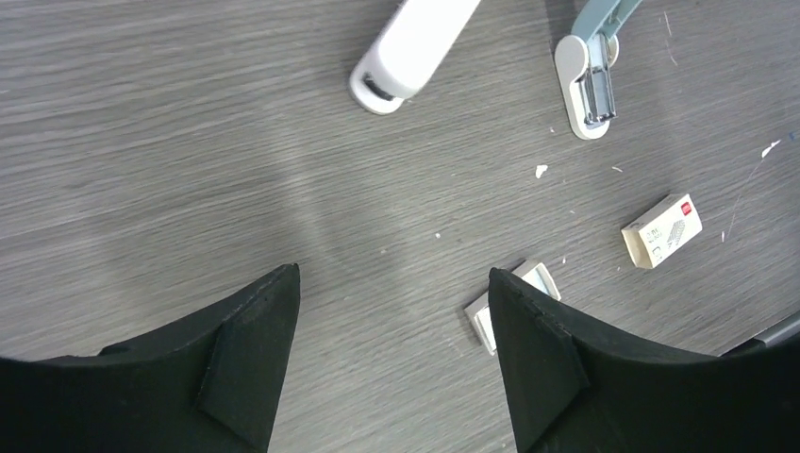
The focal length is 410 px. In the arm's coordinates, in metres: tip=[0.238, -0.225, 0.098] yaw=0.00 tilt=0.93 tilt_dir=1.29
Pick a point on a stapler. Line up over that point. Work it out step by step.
Stapler: pixel (587, 49)
Going straight down, the gripper lands at: (345, 263)
Gap right in the picture ≈ 0.137 m
Gap up in the picture ≈ 0.124 m
Picture right, in the arm's axes = (cos(yaw), sin(yaw)) = (cos(0.00), sin(0.00)) = (1.000, 0.000)
Picture up, in the arm's axes = (-sin(yaw), cos(yaw)) = (0.000, 1.000)
Move = gap right · picture right + gap up · picture up = 0.137 · (1.000, 0.000) + 0.124 · (0.000, 1.000) = (0.137, 0.124) m
Target = tip + move = (0.238, -0.225) + (0.137, 0.124) = (0.375, -0.101) m
Distance to move = √(0.137² + 0.124²) = 0.185 m
Already lined up (within 0.02 m)? 0.185 ≥ 0.02, so no
